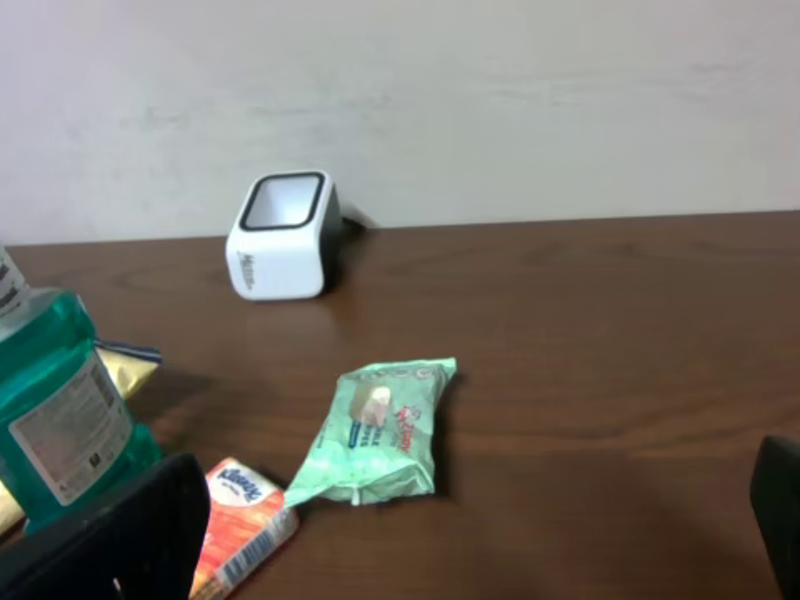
Measured at the fingertips, my distance to the bottle is 24.8 centimetres.
Measured left/right from the fingertips, the white label at 70,434 sits 19.6 centimetres left.
